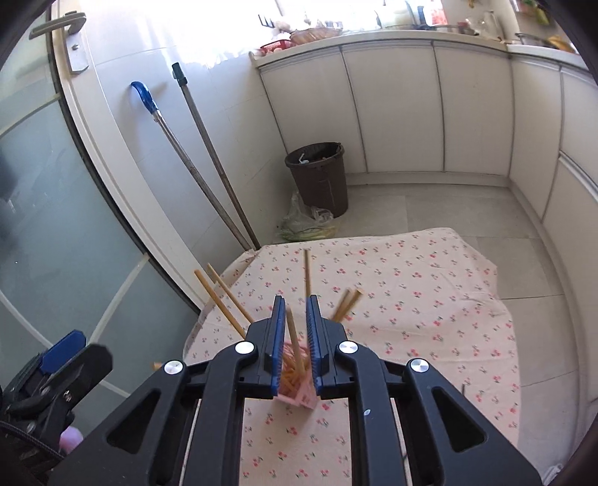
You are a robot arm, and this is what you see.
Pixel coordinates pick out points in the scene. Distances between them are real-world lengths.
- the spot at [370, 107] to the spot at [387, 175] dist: 360 mm.
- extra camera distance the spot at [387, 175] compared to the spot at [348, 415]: 806 mm.
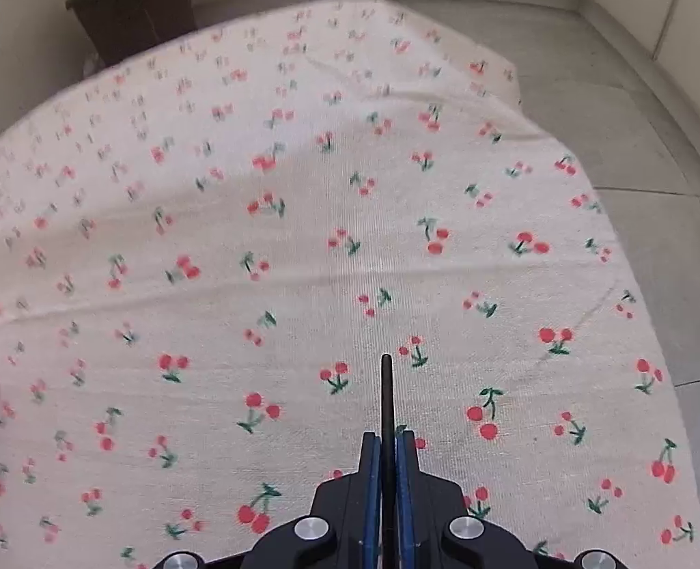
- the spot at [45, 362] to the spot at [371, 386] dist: 164 mm.
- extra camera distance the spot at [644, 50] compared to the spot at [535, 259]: 443 mm.
